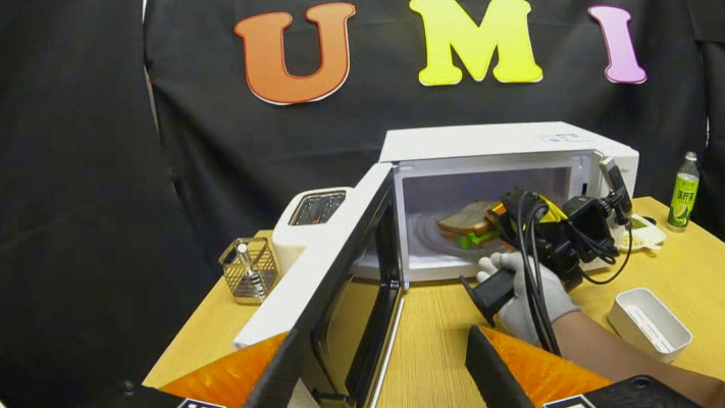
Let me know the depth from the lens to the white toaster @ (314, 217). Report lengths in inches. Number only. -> 19
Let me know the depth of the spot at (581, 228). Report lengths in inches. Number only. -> 12
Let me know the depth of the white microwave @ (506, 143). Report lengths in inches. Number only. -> 18
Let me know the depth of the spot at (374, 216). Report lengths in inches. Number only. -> 13
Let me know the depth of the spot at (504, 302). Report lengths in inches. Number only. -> 12
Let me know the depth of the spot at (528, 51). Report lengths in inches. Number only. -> 28
